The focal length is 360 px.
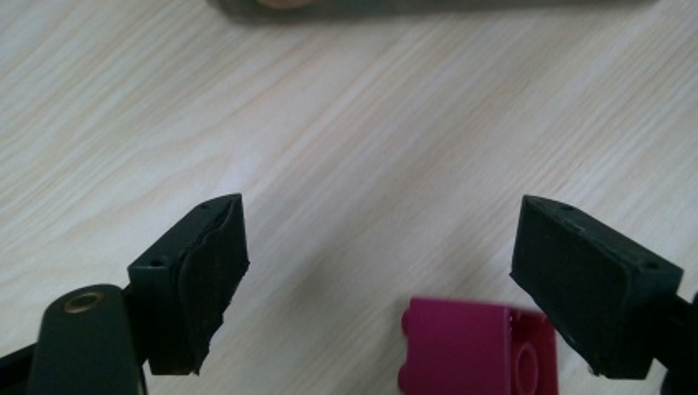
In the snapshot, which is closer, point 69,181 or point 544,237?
point 544,237

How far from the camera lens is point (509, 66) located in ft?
0.45

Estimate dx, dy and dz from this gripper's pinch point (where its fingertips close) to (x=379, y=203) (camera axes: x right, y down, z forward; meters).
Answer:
(0.001, -0.006, 0.014)

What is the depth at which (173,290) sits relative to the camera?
0.213 ft

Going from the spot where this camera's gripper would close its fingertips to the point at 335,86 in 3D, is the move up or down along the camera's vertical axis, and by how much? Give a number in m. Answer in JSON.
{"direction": "up", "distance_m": 0.052}

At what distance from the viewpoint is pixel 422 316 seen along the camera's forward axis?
102 millimetres

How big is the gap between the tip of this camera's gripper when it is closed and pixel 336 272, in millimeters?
24

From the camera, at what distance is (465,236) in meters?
0.12

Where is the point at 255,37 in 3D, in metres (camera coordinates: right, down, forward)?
(-0.040, -0.070, 0.154)

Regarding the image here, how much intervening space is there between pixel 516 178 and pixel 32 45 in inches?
8.61

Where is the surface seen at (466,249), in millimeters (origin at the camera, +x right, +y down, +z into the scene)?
(40, 17, 120)

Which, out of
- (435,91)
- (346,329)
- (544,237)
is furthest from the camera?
(435,91)

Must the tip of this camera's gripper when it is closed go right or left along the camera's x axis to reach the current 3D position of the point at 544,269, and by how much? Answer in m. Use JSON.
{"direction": "right", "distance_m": 0.037}

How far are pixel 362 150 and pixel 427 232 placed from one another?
0.04m

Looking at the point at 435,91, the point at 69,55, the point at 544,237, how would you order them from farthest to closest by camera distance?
the point at 69,55, the point at 435,91, the point at 544,237

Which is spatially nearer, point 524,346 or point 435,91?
point 524,346

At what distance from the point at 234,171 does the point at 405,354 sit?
0.291 ft

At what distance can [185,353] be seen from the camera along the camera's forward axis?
68 millimetres

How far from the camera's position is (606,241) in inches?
2.79

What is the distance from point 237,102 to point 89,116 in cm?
6.5

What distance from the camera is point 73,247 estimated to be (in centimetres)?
13.4

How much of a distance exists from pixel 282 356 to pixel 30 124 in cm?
14.6

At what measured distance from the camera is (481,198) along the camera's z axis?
0.12 metres

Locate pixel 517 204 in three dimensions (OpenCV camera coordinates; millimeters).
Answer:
(58, 2, 123)

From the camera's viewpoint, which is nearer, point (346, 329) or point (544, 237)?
point (544, 237)

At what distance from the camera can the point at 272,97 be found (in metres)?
0.14
